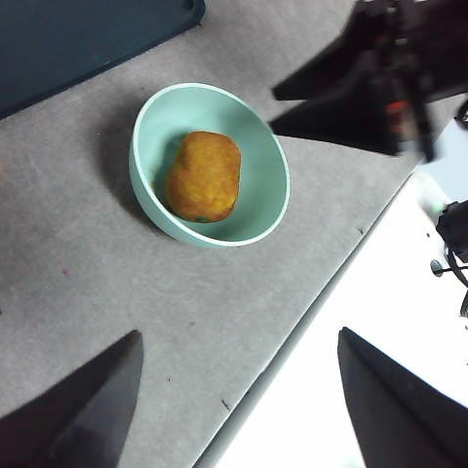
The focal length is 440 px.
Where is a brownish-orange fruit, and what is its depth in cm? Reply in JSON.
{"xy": [204, 175], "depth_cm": 30.7}
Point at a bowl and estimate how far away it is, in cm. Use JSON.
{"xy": [157, 136], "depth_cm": 33.1}
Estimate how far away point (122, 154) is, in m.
0.33
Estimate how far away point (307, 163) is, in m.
0.43
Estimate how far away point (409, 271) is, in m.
0.45
